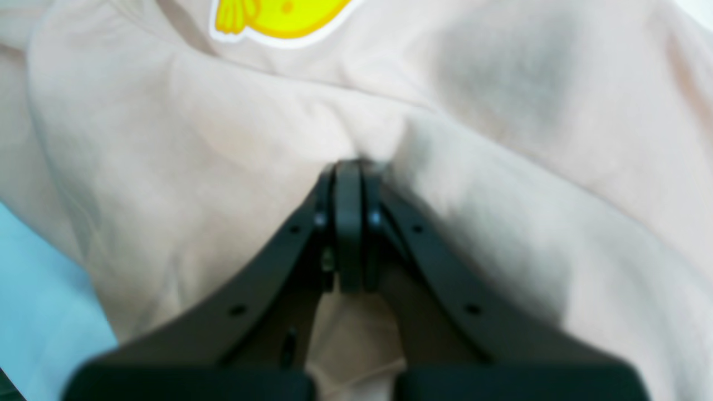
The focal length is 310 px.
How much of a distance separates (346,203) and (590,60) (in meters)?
0.090

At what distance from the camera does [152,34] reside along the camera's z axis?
12.1 centimetres

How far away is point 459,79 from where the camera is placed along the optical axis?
0.343 feet

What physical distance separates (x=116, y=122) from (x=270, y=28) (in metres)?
0.072

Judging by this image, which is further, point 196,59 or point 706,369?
point 196,59

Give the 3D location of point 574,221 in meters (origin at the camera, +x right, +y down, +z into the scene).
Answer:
(0.067, 0.006, 0.093)

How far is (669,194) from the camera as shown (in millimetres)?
94

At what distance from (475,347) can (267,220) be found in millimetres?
84

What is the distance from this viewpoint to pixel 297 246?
7.4 cm

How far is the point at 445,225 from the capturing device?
0.100 metres

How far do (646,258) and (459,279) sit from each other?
71 millimetres

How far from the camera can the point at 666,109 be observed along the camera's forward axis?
0.318 ft

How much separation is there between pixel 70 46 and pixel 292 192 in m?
0.111

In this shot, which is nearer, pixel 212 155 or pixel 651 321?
pixel 651 321

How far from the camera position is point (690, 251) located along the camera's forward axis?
3.65 inches

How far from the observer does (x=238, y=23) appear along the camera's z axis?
0.119m

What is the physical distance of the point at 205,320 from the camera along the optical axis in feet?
0.177

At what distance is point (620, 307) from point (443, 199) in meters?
0.060

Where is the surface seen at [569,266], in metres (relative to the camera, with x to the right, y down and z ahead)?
(0.064, 0.020, 0.092)

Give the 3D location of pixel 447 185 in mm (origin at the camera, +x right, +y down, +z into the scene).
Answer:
(29, -5, 99)
